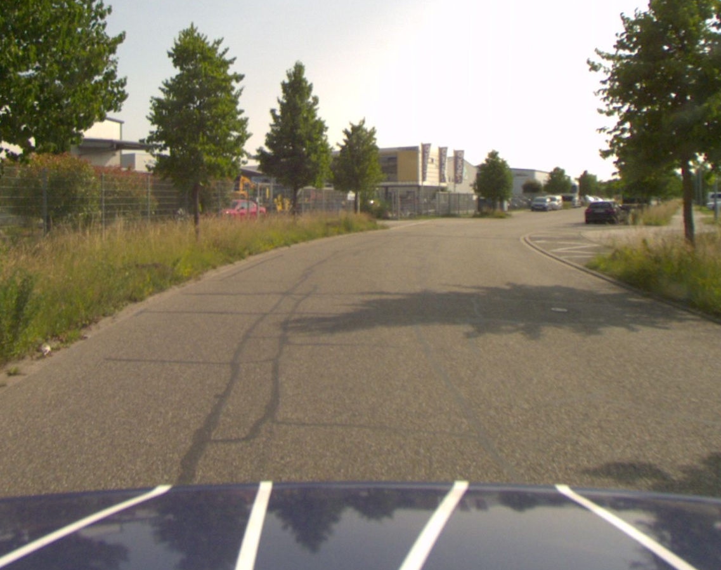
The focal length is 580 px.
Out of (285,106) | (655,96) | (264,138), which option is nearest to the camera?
(655,96)

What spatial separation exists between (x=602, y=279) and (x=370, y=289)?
15.7 feet

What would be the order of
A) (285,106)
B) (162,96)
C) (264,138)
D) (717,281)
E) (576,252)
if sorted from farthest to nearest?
(285,106), (264,138), (576,252), (162,96), (717,281)

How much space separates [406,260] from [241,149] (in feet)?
16.0

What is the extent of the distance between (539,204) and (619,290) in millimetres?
61440

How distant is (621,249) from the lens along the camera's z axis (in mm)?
11476

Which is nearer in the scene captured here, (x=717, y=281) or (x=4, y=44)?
(x=4, y=44)

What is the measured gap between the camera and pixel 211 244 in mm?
13117

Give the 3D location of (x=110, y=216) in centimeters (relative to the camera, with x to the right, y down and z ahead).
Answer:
(-811, -213, 1750)

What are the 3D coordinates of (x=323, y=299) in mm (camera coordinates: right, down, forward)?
(-642, 208, 9175)

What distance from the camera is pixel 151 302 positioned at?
8.59 meters

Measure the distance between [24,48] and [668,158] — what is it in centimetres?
962

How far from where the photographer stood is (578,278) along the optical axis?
40.5ft

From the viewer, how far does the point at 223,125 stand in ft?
43.4

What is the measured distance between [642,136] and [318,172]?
512 inches

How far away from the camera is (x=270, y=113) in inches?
786

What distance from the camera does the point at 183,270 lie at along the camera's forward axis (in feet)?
35.0

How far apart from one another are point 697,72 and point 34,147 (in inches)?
405

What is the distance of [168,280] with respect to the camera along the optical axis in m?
9.40

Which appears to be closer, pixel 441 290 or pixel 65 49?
pixel 65 49

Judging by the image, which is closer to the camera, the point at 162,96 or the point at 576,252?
the point at 162,96

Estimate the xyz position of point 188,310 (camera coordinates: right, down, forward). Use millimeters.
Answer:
(-2589, 379, 8418)

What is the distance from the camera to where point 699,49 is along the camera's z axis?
30.9ft
